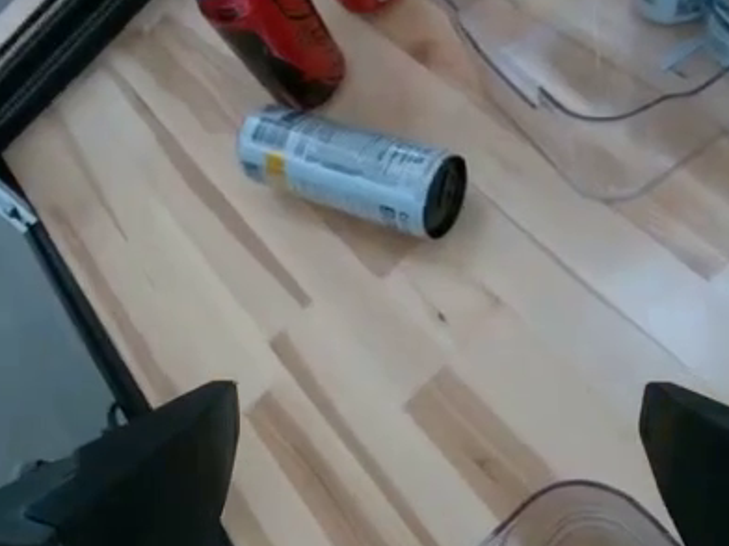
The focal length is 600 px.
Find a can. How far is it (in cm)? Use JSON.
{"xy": [393, 181], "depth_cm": 36.6}
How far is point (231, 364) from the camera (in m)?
0.434
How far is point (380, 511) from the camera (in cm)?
36.4
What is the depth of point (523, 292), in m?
0.373
